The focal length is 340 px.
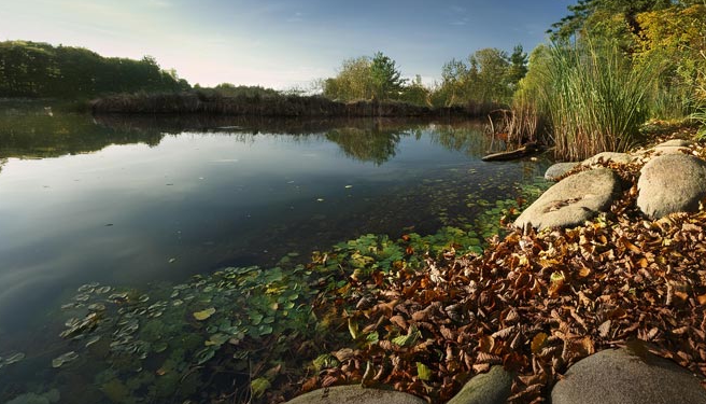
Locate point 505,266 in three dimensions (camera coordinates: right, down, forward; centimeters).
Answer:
(133, 56, 286)

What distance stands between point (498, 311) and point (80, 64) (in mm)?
59019

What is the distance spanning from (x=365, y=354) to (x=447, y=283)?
940 mm

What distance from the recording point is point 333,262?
338 centimetres

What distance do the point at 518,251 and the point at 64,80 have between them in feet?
185

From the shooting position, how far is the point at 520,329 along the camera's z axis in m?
1.92

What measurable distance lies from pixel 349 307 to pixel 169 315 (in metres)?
1.33

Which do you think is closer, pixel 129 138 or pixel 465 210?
pixel 465 210

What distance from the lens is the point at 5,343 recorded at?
231 centimetres

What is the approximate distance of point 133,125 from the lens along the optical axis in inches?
690

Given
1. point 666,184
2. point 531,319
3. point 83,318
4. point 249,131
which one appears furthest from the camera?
point 249,131

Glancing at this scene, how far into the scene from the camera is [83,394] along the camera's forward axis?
1891 millimetres

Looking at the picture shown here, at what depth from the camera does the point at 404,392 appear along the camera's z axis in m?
1.64

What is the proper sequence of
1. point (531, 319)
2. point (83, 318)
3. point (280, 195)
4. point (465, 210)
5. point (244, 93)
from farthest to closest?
point (244, 93)
point (280, 195)
point (465, 210)
point (83, 318)
point (531, 319)

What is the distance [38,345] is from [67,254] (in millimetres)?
1509

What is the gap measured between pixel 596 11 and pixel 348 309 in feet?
110

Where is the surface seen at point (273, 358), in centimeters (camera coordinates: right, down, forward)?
(-50, 100, 216)

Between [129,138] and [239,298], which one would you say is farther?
[129,138]

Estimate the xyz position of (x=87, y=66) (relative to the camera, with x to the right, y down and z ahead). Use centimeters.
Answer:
(-3407, -1742, 4687)

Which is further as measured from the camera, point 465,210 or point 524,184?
point 524,184

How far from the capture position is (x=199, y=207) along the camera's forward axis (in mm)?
4997

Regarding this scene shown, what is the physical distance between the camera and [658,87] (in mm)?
12141

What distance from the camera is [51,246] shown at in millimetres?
3689
